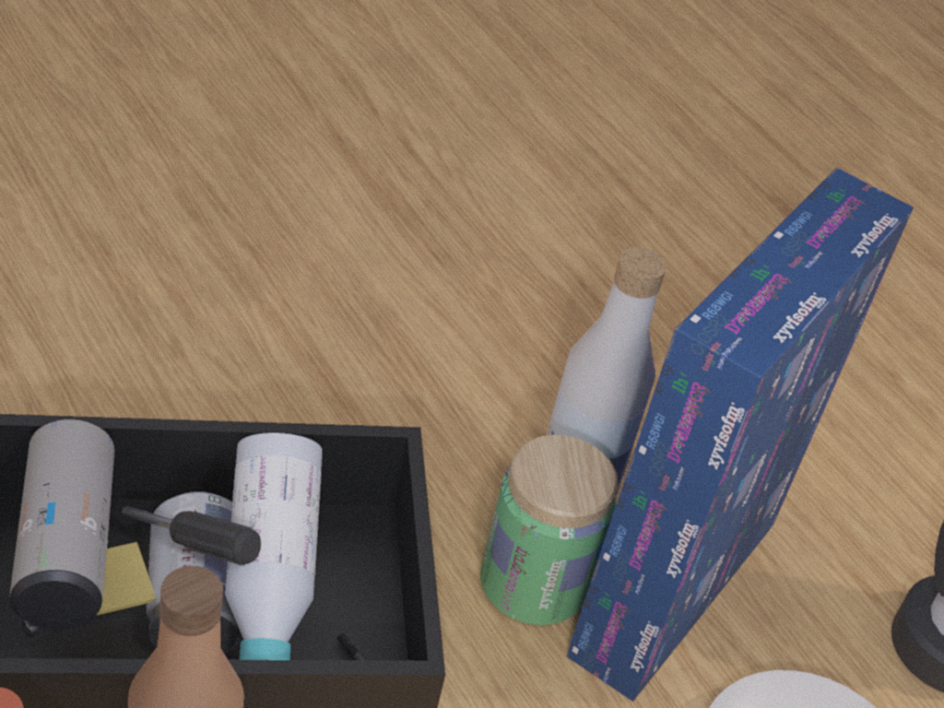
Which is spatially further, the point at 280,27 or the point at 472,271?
the point at 280,27

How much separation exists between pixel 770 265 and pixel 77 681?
0.462m

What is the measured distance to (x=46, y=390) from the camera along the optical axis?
1170 mm

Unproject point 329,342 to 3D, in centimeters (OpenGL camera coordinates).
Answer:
(-11.1, 0.9, -124.9)

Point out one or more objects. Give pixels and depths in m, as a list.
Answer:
- bottle (613, 364): 1.045 m

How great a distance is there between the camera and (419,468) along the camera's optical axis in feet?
3.510

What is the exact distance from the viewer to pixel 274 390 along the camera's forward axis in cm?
120.4

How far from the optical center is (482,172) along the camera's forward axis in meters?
1.432

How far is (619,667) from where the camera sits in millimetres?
1043

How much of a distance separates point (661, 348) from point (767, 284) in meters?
0.406

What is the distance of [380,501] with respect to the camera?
1133mm

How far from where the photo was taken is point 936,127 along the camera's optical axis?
1.596 meters

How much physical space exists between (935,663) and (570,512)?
28.3cm

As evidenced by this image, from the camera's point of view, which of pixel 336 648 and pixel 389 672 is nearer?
pixel 389 672

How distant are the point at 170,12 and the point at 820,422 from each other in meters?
0.731

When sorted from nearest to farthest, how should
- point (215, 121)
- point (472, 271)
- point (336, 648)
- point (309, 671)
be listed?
point (309, 671), point (336, 648), point (472, 271), point (215, 121)

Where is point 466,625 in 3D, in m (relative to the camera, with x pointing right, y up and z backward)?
(-0.003, -0.182, -1.077)

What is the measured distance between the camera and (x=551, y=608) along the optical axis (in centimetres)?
106.8
